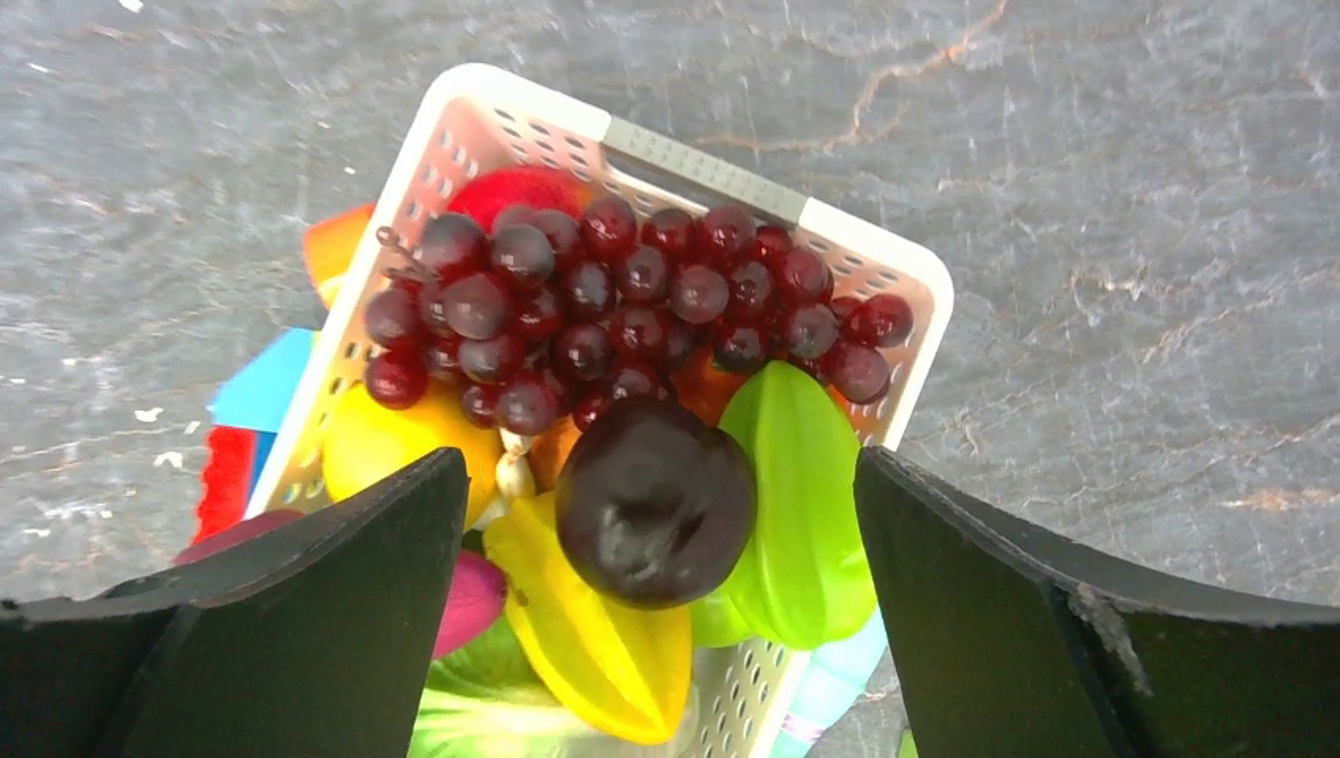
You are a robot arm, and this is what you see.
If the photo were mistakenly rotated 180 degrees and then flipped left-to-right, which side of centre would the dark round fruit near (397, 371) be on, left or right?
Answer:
left
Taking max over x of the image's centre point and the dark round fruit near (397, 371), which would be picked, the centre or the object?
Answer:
the centre
